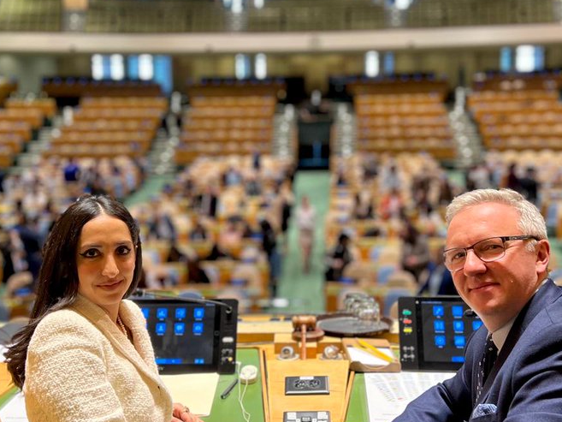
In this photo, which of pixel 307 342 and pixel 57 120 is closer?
pixel 307 342

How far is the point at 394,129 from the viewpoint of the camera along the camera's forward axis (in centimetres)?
1881

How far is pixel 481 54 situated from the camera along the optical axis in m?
25.8

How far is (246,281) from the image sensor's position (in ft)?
25.5

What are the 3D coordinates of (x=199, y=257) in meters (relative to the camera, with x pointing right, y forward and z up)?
(-0.94, 8.86, -0.54)

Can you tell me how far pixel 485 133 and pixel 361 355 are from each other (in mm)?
16803

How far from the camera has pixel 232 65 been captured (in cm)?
2720

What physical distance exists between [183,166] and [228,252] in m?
10.1

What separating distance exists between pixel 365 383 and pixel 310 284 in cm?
692

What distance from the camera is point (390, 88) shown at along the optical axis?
22685mm

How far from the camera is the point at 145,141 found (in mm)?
19725

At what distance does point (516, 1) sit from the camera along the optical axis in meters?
24.0

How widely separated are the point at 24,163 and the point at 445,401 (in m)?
18.2

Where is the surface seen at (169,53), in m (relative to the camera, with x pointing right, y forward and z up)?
(-3.42, 23.89, 4.84)

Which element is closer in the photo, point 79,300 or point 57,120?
point 79,300

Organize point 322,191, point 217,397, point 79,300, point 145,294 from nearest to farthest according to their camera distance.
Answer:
point 79,300, point 217,397, point 145,294, point 322,191

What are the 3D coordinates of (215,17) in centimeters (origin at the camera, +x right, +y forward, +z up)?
(-207, 2484, 619)

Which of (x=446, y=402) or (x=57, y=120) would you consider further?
(x=57, y=120)

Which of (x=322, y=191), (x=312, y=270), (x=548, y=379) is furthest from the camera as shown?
(x=322, y=191)

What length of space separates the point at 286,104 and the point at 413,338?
2226 centimetres

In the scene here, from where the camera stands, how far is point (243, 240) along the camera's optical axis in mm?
9352

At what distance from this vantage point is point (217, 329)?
2777mm

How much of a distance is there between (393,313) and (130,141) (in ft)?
49.0
